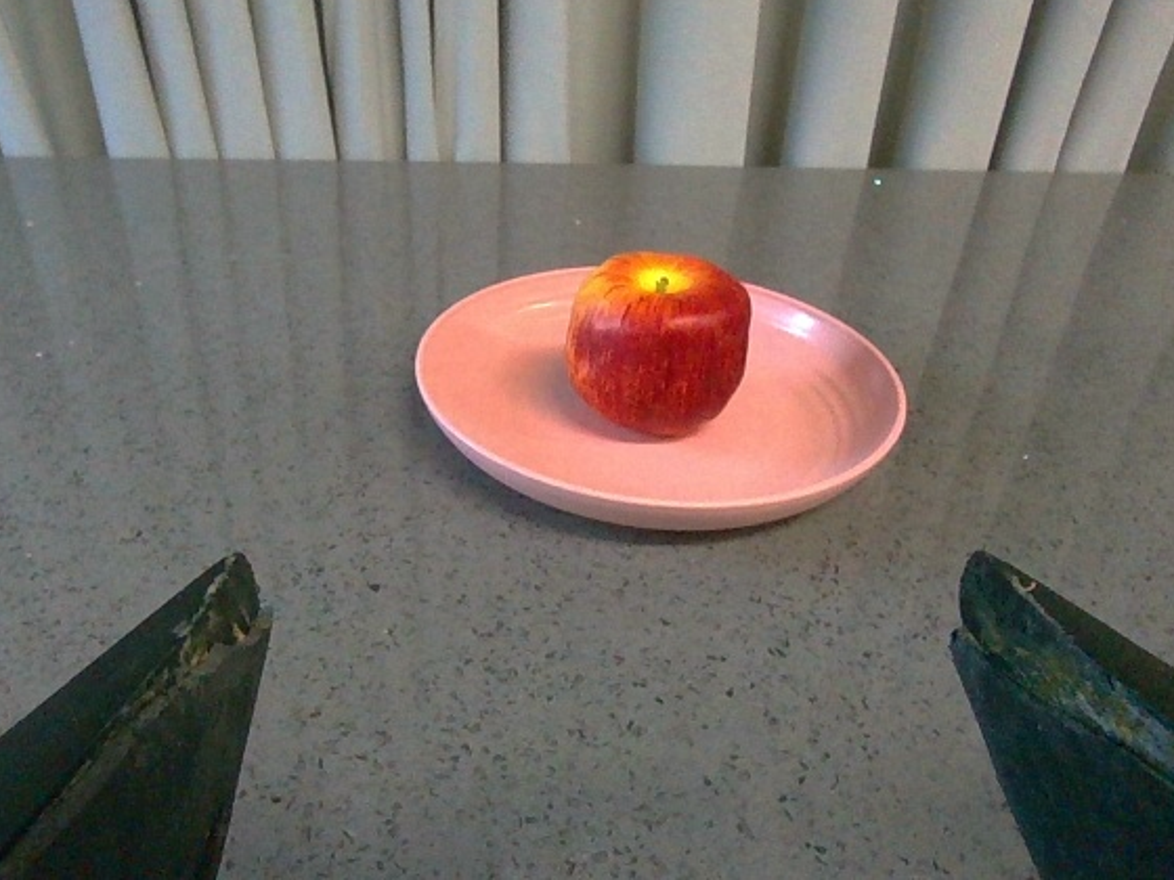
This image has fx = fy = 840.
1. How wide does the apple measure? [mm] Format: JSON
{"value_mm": 67}
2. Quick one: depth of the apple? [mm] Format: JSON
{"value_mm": 297}
